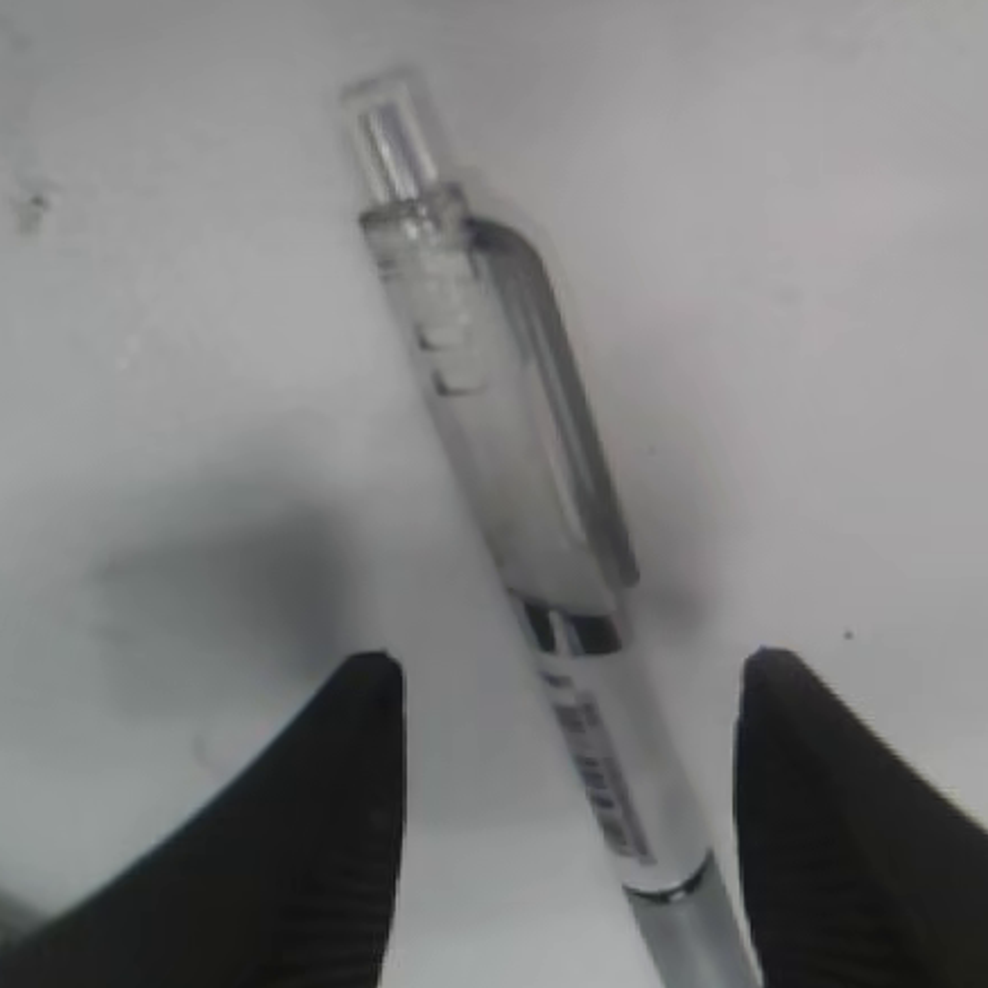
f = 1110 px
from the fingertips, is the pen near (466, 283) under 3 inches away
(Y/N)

Y

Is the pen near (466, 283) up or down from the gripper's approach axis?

up

